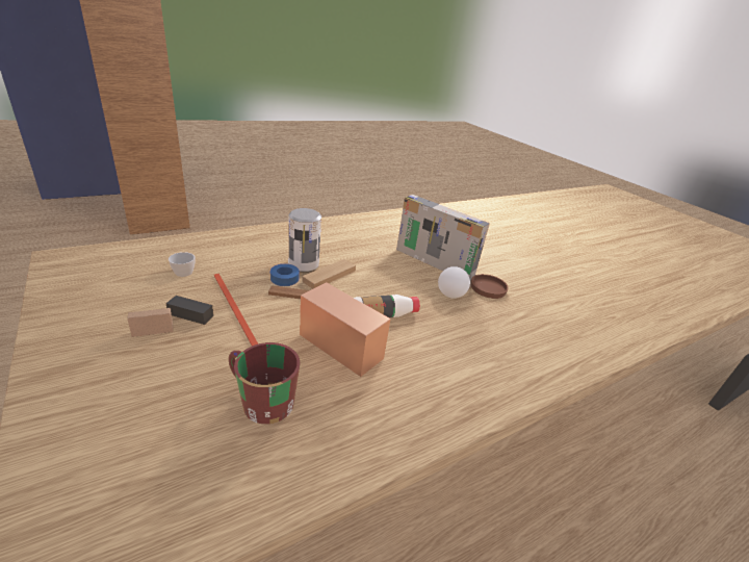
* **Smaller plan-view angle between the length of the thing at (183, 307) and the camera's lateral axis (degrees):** 15 deg
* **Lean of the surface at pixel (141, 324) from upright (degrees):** 0 deg
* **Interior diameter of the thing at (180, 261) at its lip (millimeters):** 45 millimeters
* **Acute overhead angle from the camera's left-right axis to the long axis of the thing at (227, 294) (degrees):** 58 deg
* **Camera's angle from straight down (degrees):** 58 deg
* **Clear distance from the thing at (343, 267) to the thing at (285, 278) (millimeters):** 8 millimeters
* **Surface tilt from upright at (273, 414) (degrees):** 6 deg
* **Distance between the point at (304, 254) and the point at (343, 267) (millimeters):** 90 millimeters
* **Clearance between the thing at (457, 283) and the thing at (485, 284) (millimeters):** 31 millimeters
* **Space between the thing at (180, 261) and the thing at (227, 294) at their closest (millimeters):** 41 millimeters
